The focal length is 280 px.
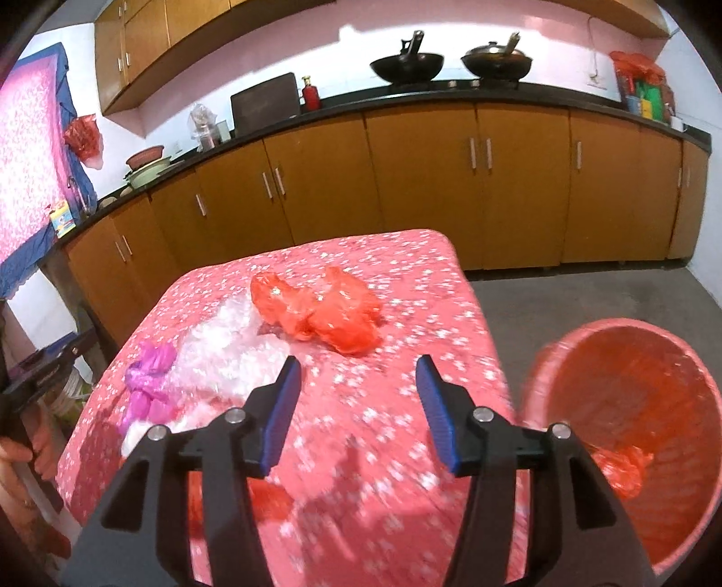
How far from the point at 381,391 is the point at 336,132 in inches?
34.94

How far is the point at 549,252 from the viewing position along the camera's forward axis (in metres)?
0.95

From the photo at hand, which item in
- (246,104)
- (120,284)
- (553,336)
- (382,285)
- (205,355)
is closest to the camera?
(205,355)

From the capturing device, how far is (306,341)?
28.9cm

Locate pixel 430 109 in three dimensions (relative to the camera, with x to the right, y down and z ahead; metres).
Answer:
(0.230, -0.606, 0.736)

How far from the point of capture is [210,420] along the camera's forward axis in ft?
0.62

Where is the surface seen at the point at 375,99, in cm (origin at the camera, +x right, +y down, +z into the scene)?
(5.0, -63.3, 73.5)

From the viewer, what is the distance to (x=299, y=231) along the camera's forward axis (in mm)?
1087

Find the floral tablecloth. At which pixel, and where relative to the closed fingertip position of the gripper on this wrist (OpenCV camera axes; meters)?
(406, 271), offset (0.060, -0.068, 0.230)

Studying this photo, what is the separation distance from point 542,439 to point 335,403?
18.1cm

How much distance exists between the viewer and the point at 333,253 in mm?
443

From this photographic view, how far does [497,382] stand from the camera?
203mm

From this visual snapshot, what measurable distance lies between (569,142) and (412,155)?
1.996ft

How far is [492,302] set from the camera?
998 millimetres

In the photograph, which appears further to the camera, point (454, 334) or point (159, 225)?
point (159, 225)

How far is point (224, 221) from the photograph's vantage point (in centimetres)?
111.1

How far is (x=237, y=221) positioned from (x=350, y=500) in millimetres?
1181
